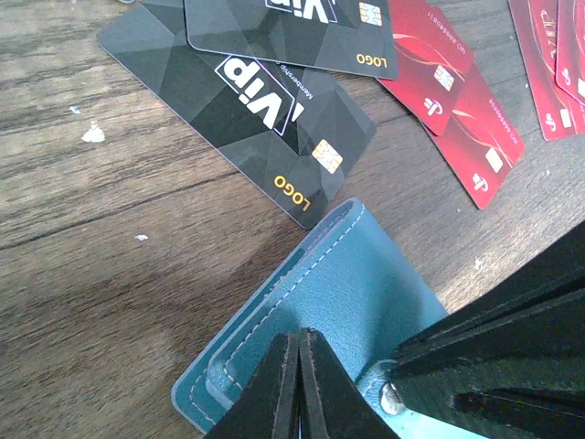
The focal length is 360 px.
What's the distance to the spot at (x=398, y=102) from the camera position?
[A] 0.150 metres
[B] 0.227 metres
A

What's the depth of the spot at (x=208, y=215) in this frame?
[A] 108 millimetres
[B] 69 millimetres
A

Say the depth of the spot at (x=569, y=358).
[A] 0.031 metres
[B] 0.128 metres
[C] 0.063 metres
C

